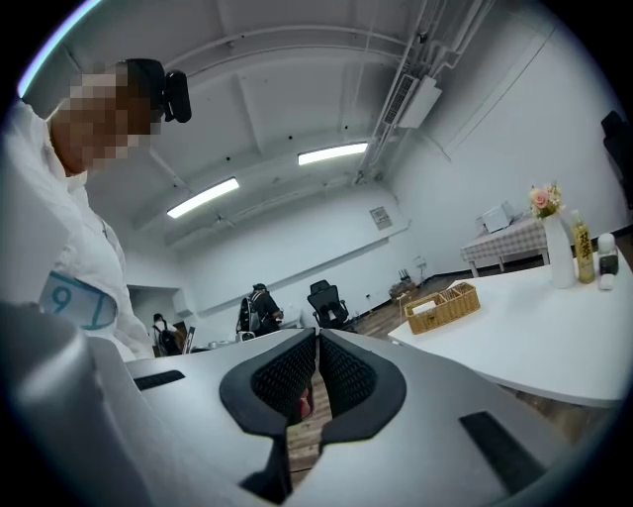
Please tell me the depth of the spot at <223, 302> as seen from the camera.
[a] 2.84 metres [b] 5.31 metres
a
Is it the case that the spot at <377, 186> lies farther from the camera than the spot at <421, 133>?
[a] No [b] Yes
b
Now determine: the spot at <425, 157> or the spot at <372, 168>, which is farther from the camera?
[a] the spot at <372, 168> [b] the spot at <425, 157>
a
